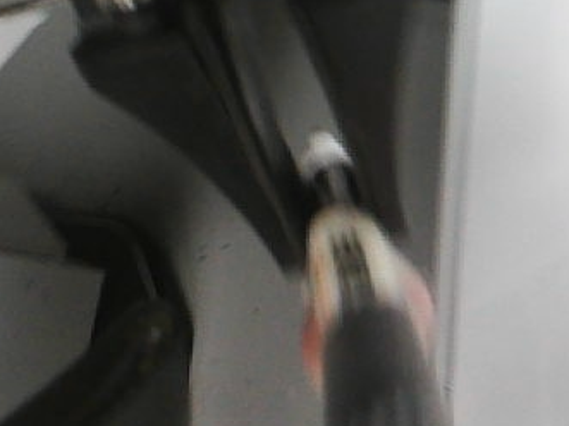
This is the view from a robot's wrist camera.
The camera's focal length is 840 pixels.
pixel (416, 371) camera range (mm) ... 120
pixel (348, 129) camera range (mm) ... 166
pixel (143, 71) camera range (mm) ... 151
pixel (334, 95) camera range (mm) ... 159
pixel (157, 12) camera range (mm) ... 147
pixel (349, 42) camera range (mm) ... 149
